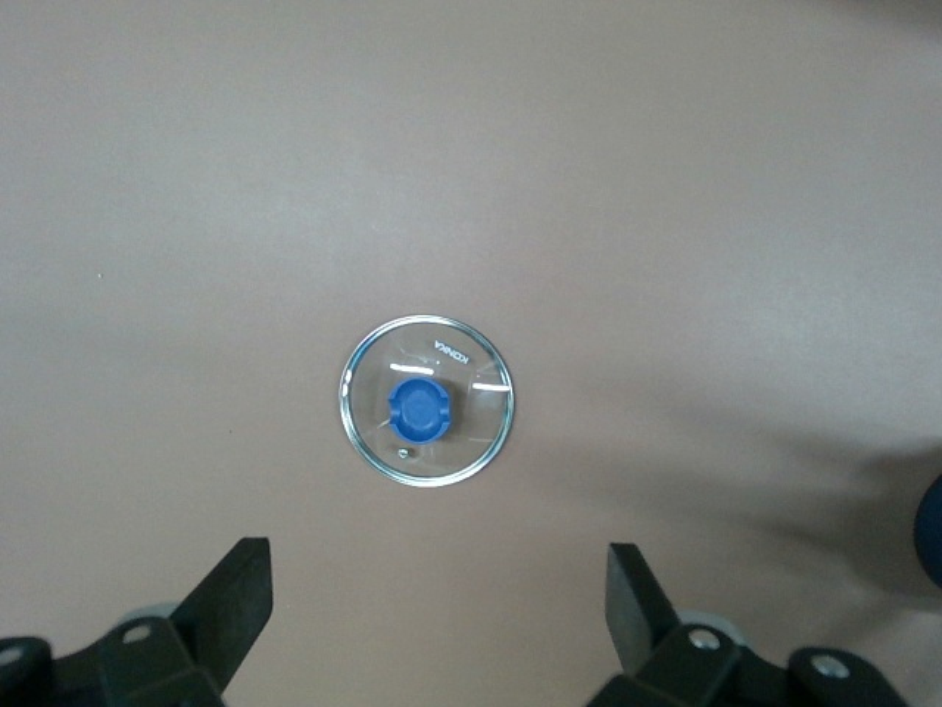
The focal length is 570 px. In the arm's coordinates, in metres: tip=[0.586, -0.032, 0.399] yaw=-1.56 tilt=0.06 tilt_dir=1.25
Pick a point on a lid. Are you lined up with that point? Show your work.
Lid: at (427, 391)
Going straight down, the gripper lands at: (488, 393)
Gap right in the image ≈ -0.053 m
Gap up in the image ≈ 0.010 m
Image right, in the arm's axes = (cos(yaw), sin(yaw)) = (cos(-1.56), sin(-1.56)) = (0.011, -1.000)
Image up, in the arm's axes = (-sin(yaw), cos(yaw)) = (1.000, 0.011)
Move = gap right × image right + gap up × image up = -0.053 × (0.011, -1.000) + 0.010 × (1.000, 0.011) = (0.009, 0.053) m
Goal = tip + move = (0.586, -0.032) + (0.009, 0.053) = (0.595, 0.021) m
Distance to move = √(0.009² + 0.053²) = 0.054 m
Lined up (within 0.02 m)? 0.054 ≥ 0.02, so no
